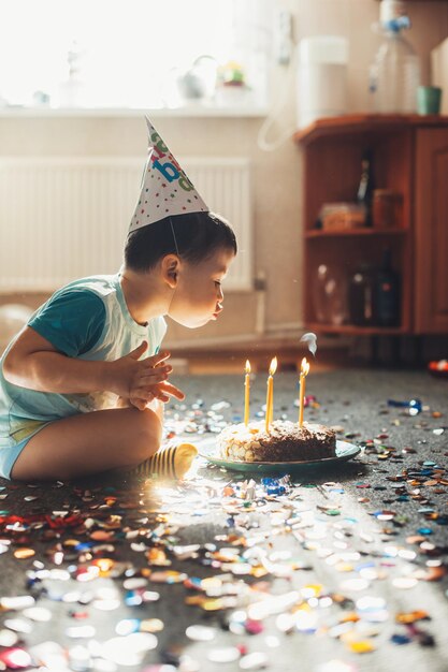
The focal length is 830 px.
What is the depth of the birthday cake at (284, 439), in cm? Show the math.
Edge pixels: (217, 442), (336, 442)
Actual size ≈ 17.7 cm
Apparent size = 336 - 217 = 119 px
Depth = focal length × actual size / apparent size = 830 × 17.7 / 119 = 123.5 cm
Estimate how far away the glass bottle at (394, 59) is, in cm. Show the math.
Edge pixels: (394, 17), (394, 113)
Actual size ≈ 33.3 cm
Apparent size = 113 - 17 = 96 px
Depth = focal length × actual size / apparent size = 830 × 33.3 / 96 = 287.9 cm
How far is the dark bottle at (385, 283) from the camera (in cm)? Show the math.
Edge pixels: (387, 249), (387, 327)
Actual size ≈ 26.1 cm
Apparent size = 327 - 249 = 78 px
Depth = focal length × actual size / apparent size = 830 × 26.1 / 78 = 277.7 cm
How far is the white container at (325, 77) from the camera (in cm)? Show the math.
Edge pixels: (305, 38), (301, 129)
Actual size ≈ 31.3 cm
Apparent size = √((305 - 301)² + (129 - 38)²) = 91 px
Depth = focal length × actual size / apparent size = 830 × 31.3 / 91 = 285.5 cm
